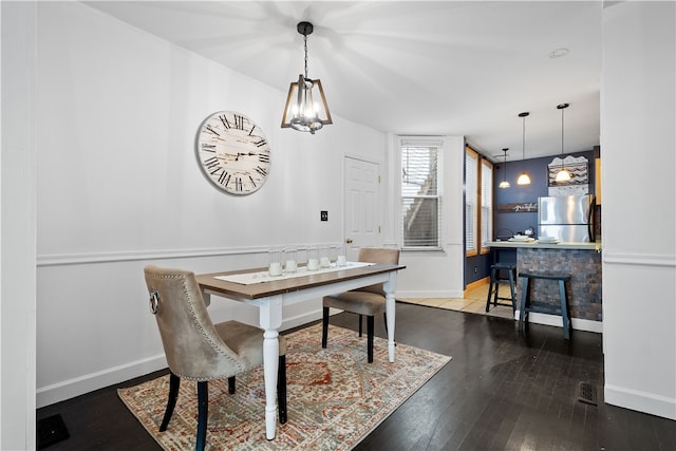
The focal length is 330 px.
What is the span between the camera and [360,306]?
106 inches

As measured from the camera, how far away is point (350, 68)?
3.00 m

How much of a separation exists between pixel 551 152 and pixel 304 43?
5853mm

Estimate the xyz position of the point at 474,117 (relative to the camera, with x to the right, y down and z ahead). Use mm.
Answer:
(1828, -1440, 4367)

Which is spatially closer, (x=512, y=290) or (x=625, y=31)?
(x=625, y=31)

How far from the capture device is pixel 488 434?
1.75m

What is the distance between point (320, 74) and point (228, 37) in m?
0.91

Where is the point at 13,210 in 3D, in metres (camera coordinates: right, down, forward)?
(-0.76, -0.03, 0.76)

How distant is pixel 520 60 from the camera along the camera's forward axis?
288cm

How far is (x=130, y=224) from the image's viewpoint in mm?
2389

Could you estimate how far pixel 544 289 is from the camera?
3.79 metres

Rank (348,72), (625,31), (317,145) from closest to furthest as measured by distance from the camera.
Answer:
1. (625,31)
2. (348,72)
3. (317,145)

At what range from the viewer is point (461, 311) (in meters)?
4.34

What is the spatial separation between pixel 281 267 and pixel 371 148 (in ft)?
9.85

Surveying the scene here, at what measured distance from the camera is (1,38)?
2.48ft

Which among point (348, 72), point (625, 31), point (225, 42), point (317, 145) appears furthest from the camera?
point (317, 145)

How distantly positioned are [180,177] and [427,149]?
3859 mm

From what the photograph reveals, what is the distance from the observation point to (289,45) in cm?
264

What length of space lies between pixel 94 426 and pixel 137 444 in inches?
14.6

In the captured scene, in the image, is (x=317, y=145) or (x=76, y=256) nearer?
(x=76, y=256)

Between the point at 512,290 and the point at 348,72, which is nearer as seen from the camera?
the point at 348,72

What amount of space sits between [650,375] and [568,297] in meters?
1.75

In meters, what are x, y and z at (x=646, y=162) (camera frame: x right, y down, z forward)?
(1.86, -0.38, 1.97)
